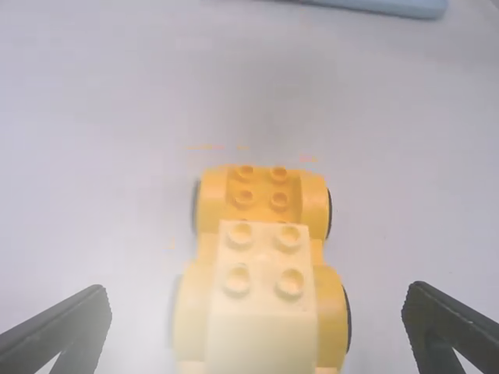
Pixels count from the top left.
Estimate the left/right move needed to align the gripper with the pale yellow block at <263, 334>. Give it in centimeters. right 0.2
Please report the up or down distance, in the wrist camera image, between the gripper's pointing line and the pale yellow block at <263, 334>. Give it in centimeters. down 0.6
